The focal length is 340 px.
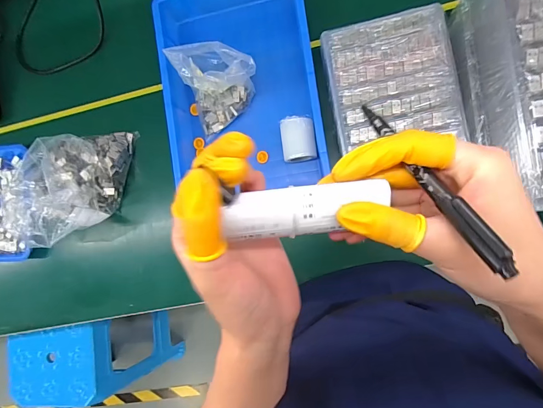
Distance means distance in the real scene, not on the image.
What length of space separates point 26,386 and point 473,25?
1.348 meters

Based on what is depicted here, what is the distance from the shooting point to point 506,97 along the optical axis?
39.9 centimetres

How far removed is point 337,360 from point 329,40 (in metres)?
0.421

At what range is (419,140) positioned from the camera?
0.582 feet

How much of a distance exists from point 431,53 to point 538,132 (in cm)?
17.8

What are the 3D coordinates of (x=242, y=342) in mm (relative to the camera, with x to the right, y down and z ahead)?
(-17, 80, 199)

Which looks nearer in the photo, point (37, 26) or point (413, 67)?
point (413, 67)

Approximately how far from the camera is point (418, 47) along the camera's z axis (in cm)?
47.4

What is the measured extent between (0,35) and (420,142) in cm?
82.3

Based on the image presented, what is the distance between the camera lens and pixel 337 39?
492 millimetres

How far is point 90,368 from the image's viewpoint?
3.163ft

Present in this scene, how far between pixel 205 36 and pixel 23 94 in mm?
379

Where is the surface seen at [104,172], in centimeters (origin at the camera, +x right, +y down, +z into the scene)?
(-28.6, -5.3, 59.2)

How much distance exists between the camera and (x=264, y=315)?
19.6cm

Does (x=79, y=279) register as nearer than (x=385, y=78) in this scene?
No

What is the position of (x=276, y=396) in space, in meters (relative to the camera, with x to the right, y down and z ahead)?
(0.004, 0.134, 0.241)

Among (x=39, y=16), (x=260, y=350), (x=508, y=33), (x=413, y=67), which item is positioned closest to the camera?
(x=260, y=350)

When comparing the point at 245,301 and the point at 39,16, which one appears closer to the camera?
the point at 245,301

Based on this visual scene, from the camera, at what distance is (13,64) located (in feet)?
2.184

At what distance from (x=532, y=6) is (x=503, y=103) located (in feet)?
0.334

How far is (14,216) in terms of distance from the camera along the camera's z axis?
61.2cm

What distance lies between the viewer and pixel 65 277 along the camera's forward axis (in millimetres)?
675

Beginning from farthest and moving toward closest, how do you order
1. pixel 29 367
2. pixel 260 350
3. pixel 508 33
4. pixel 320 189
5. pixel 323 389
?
pixel 29 367 → pixel 508 33 → pixel 323 389 → pixel 260 350 → pixel 320 189
